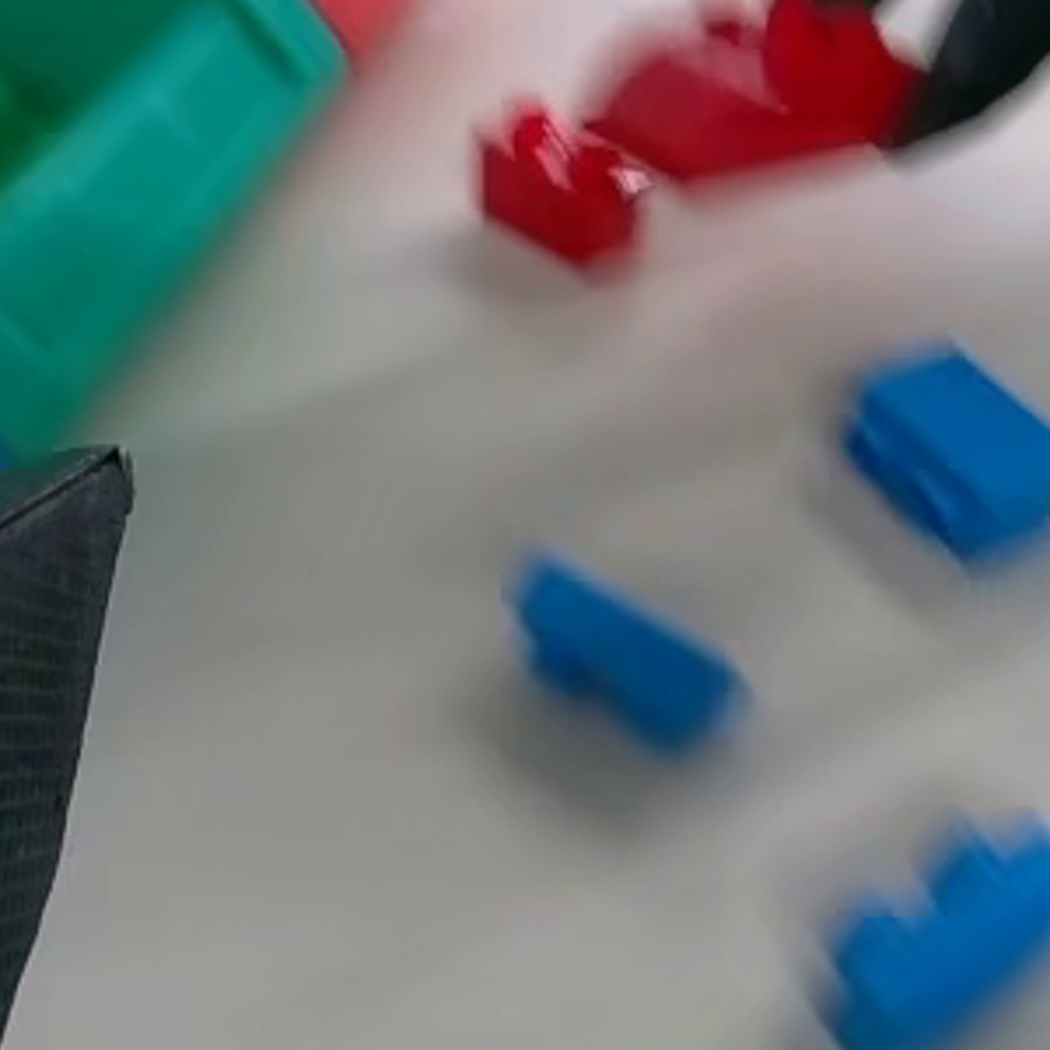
Tip to tip, the blue block near (x=614, y=656) measures about 3.2 centimetres.
For the blue block near (x=614, y=656), the width is 1.4 centimetres.
The distance from the camera to the blue block near (x=614, y=656) is 18.7 centimetres.
